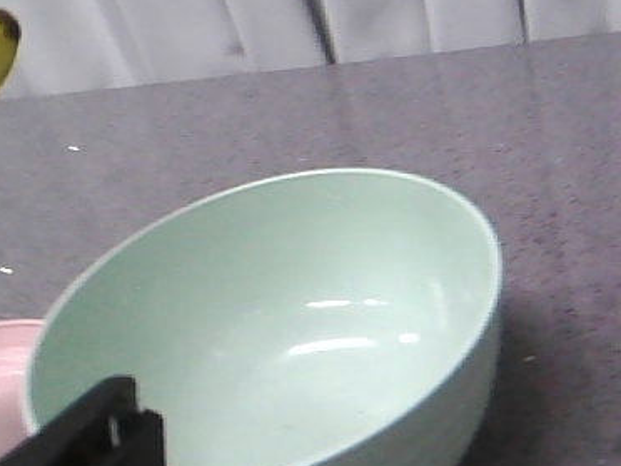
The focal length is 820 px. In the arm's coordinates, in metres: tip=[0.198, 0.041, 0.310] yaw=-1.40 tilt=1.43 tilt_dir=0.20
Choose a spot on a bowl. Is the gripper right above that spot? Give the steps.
Bowl: at (302, 321)
Going straight down, the gripper lands: below the image
Gap right in the image: about -0.089 m
Gap up in the image: about 0.264 m
Image right, in the arm's axes = (cos(yaw), sin(yaw)) = (cos(-1.40), sin(-1.40)) = (0.170, -0.985)
Image up, in the arm's axes = (-sin(yaw), cos(yaw)) = (0.985, 0.170)
Move = gap right * image right + gap up * image up = -0.089 * (0.170, -0.985) + 0.264 * (0.985, 0.170) = (0.245, 0.133) m
New position = tip + move = (0.198, 0.041) + (0.245, 0.133) = (0.443, 0.174) m
Length of the move = sqrt(0.245^2 + 0.133^2) = 0.279 m
Lined up (within 0.02 m)? 0.279 >= 0.02, so no
